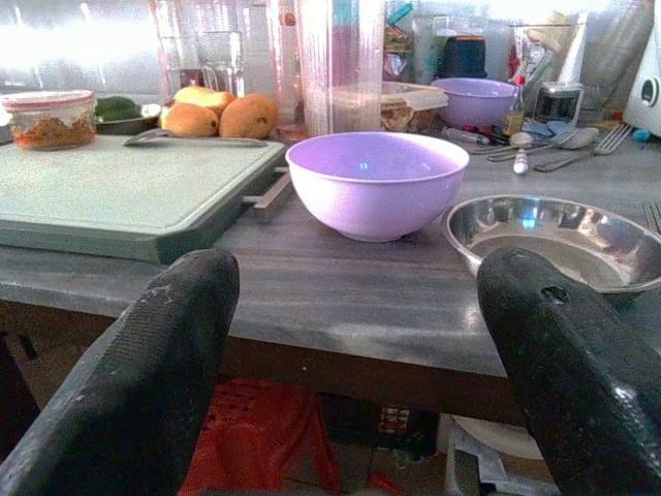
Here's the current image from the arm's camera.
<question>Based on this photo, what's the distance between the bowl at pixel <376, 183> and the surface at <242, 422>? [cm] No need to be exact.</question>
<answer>The distance is about 37 centimeters.</answer>
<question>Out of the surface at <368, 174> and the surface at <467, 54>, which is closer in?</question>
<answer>The surface at <368, 174>.</answer>
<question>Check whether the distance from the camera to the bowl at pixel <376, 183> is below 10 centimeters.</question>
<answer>No</answer>
